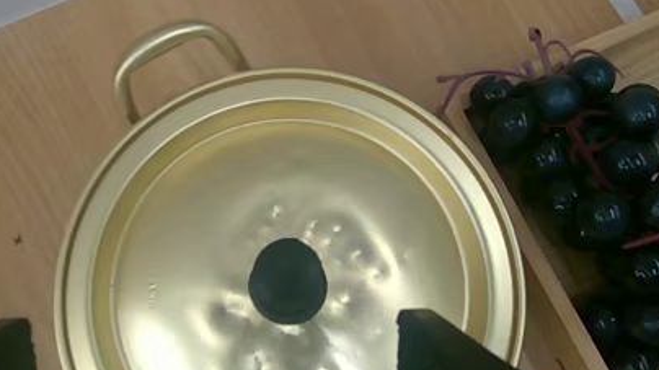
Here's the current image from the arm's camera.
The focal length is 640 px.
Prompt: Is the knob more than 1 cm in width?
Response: yes

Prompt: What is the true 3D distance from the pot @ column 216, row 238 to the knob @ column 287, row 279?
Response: 4.4 cm

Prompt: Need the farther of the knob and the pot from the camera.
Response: the pot

